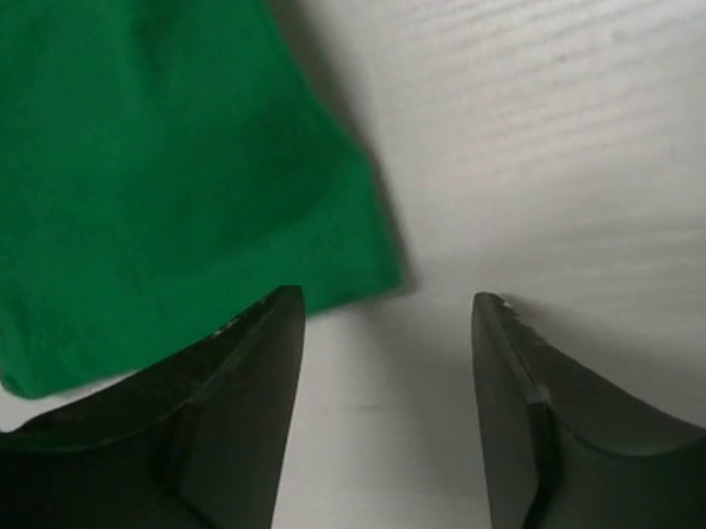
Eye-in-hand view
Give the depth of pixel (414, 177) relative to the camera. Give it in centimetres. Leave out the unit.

15.4

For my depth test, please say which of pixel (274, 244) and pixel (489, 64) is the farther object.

pixel (274, 244)

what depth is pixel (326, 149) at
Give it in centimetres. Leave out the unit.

15.5

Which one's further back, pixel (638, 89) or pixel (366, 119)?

pixel (366, 119)

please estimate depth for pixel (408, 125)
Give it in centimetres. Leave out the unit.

15.2

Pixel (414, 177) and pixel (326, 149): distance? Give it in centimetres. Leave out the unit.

2.2

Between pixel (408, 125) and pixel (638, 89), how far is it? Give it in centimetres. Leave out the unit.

5.2

